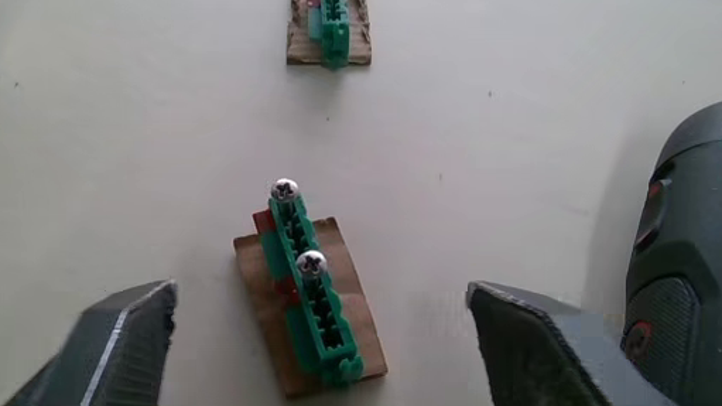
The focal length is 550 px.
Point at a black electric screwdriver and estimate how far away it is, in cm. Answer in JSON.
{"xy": [680, 335], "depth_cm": 9.9}
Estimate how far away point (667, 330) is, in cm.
10.2
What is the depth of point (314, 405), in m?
0.116
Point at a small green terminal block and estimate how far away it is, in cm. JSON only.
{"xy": [322, 338], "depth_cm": 11.4}
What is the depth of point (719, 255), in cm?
10.6
